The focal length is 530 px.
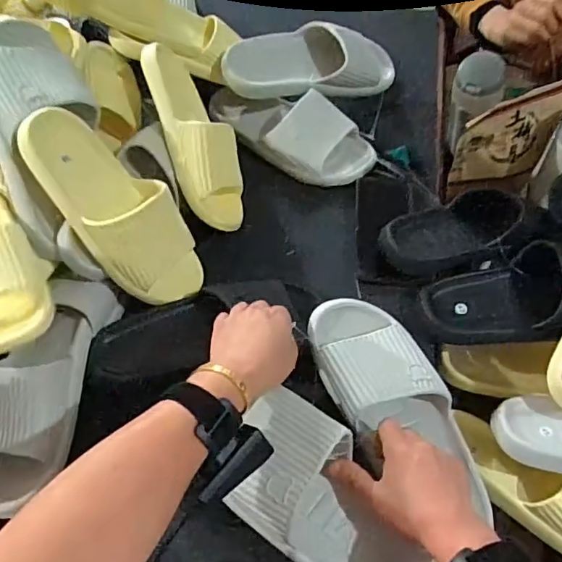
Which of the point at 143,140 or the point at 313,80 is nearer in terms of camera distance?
the point at 143,140

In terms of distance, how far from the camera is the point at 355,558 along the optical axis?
479mm

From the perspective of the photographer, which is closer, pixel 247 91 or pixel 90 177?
pixel 90 177

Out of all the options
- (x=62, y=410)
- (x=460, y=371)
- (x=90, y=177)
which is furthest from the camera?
(x=460, y=371)

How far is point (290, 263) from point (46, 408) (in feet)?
1.097

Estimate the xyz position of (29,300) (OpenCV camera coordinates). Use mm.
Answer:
(-245, 19, 515)

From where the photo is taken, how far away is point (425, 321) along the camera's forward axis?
623 millimetres

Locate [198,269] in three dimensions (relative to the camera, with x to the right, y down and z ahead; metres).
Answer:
(-0.104, -0.015, 0.668)

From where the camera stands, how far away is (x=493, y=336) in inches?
24.67

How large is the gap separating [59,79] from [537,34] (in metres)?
0.675

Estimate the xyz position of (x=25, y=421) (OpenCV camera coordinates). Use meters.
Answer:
(-0.243, 0.134, 0.505)

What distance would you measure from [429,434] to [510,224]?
0.267 meters

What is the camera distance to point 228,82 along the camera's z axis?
2.477ft

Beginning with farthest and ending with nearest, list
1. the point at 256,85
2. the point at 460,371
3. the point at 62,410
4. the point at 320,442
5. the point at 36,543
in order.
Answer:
the point at 256,85 → the point at 460,371 → the point at 62,410 → the point at 320,442 → the point at 36,543

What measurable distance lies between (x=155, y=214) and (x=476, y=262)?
1.268 feet

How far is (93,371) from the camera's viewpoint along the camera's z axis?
1.890ft

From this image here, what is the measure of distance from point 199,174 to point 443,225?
0.318 meters

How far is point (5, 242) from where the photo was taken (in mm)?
521

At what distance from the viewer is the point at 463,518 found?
0.433 m

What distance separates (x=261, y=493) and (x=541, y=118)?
22.10 inches

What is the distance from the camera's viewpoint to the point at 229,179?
2.333 ft

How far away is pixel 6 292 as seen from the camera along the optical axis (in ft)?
1.676

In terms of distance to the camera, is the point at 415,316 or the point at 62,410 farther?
the point at 415,316
